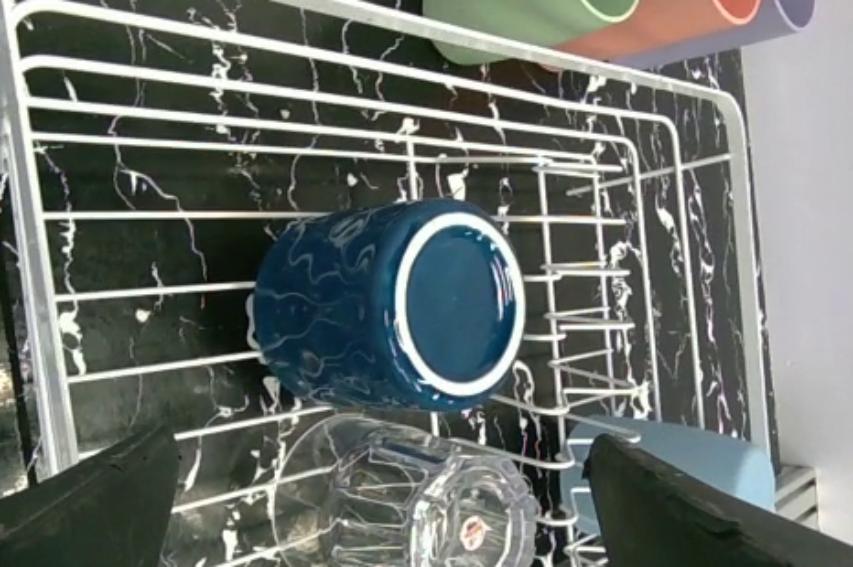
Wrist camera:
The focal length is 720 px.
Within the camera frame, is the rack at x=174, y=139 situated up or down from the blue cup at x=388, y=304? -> Up
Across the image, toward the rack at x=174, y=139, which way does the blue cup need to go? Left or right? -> Left
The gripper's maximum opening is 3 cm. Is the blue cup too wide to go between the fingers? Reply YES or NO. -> YES
